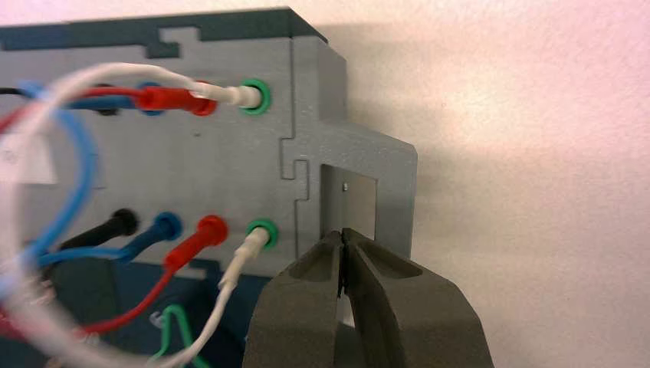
Q: Please tell me the depth of pixel (106, 233) as seen from the camera. (in inches) Answer in a sentence.
A: Seen from the camera, pixel (106, 233) lies at a depth of 5.5 in.
Q: Determine the additional camera distance of pixel (480, 271) over pixel (211, 67). (in inches) Answer in a sentence.
A: The difference in camera distance, pixel (480, 271) minus pixel (211, 67), is 3.5 in.
Q: How far is pixel (228, 60) located from pixel (480, 271)? (in inches) Answer in a sentence.
A: The estimated distance from pixel (480, 271) to pixel (228, 60) is 7.8 in.
Q: Tell me how far into the scene pixel (228, 60) sits, measured from the camera. (in inches) Answer in a sentence.
A: Measured from the camera, pixel (228, 60) is 5.0 in away.
Q: Which sits in front relative to the camera, pixel (597, 27) or pixel (277, 149)? Answer in a sentence.
A: Of pixel (597, 27) and pixel (277, 149), the shallower in depth is pixel (277, 149).
Q: What's the range from the camera to pixel (362, 64)? (in inches) Answer in a sentence.
A: The distance between the lens and pixel (362, 64) is 7.8 in.
